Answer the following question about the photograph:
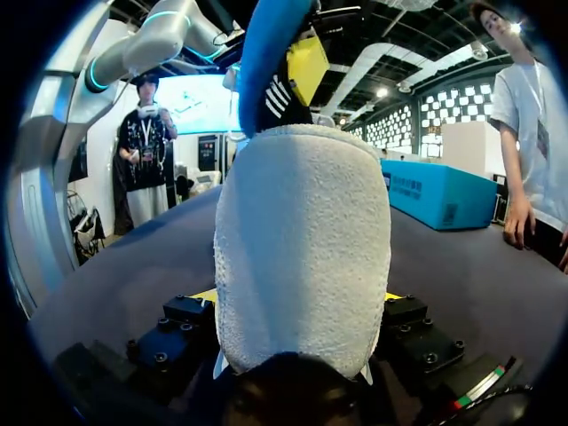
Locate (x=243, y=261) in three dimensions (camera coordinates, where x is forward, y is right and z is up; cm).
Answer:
(5.6, -1.7, -1.4)

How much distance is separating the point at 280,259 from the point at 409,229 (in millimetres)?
363

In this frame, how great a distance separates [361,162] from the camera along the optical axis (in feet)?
0.206

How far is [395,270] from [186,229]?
13.27 inches

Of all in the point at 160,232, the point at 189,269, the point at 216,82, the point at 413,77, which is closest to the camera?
the point at 189,269

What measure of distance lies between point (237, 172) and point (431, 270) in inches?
9.79

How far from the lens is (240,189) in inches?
2.38

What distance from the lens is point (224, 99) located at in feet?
4.857

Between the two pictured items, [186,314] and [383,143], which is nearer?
[186,314]

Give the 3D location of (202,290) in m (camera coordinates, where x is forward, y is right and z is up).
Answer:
(0.154, -0.090, -0.070)

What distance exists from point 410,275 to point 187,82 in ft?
7.155

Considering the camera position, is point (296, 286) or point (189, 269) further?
point (189, 269)

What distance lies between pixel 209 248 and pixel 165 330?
20.3cm

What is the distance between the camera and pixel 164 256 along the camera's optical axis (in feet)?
0.663

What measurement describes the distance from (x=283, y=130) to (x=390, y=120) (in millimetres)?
7779

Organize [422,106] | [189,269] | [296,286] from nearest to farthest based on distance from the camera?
[296,286] < [189,269] < [422,106]

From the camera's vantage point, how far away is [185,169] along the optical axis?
3.076 metres

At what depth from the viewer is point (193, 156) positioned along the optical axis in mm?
3924

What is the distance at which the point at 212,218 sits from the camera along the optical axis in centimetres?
36.3

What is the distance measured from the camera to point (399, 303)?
7.2 centimetres

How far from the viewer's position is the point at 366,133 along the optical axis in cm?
674.8

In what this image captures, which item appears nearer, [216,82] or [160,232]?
[160,232]

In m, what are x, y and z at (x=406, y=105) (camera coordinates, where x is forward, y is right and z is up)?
(4.982, 4.007, 4.100)
